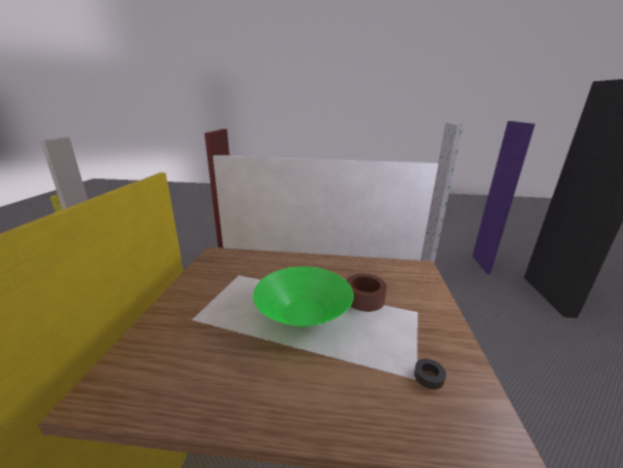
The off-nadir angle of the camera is 66°.
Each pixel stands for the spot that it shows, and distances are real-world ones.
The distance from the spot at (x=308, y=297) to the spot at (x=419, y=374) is 328 mm.
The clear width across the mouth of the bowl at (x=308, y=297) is 236 mm.
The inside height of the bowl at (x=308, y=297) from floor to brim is 63 mm.
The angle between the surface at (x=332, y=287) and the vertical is 47°.
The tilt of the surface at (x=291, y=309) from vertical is 89°.
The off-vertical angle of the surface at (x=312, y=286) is 47°.
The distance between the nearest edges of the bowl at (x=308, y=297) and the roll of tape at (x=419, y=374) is 169 mm.
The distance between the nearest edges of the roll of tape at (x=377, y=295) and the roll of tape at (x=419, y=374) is 183 mm.
